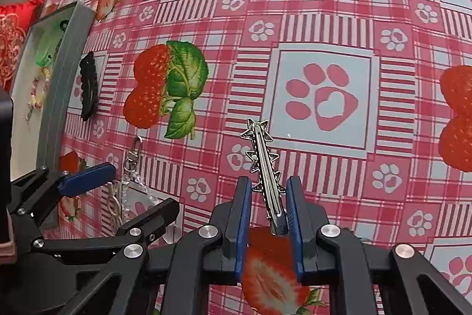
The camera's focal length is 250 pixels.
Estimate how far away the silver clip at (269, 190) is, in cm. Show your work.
Physical size ≈ 6.2 cm
Opposite edges: (253, 120), (280, 236)
Size in pixels = √((280 − 253)² + (236 − 120)²) = 119 px
Distance = focal length × physical size ÷ size in pixels = 250 × 6.2 ÷ 119 = 13.0 cm
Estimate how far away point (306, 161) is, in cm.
15.4
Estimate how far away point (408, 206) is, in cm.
13.3
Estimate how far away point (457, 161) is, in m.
0.13
